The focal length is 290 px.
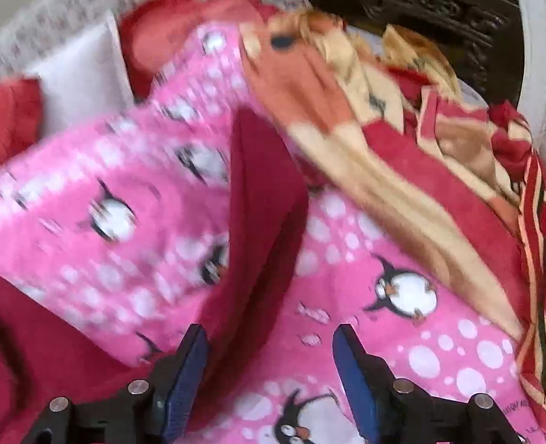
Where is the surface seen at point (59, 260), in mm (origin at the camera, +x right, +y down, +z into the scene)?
(-172, 25, 182)

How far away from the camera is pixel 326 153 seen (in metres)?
0.221

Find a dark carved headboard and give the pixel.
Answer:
[403,0]

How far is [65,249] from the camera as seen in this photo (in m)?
0.185

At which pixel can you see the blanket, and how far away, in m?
(380, 347), 0.165 m

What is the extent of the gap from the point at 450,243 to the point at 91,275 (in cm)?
26.5

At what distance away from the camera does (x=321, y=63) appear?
0.832 feet

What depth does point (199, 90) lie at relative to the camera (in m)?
0.327

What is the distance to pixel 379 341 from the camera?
16.7 centimetres

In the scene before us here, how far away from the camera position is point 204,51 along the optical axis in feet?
1.009

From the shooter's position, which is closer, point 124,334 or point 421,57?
point 124,334

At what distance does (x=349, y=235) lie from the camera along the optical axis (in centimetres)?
21.1

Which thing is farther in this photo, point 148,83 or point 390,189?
point 148,83

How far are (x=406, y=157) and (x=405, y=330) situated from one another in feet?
0.485

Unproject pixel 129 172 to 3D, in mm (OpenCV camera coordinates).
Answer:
(-117, -44, 211)

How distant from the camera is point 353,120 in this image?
0.775 ft

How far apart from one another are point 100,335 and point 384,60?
45.4 centimetres

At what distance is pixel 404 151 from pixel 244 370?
22.2 cm

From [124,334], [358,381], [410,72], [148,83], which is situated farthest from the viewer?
[148,83]
